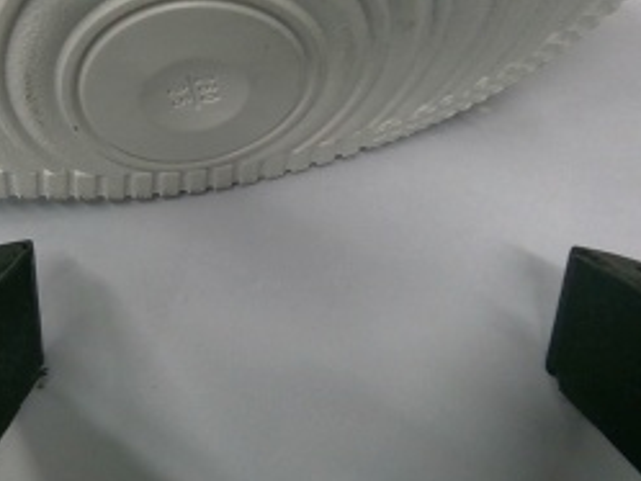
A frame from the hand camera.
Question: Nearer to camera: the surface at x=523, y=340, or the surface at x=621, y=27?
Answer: the surface at x=523, y=340

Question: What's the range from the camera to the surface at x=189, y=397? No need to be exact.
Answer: 4 inches

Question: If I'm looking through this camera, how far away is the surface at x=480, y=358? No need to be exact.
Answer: 4 inches

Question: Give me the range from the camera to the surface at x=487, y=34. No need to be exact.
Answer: 3 inches

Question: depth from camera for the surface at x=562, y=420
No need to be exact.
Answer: 4 inches

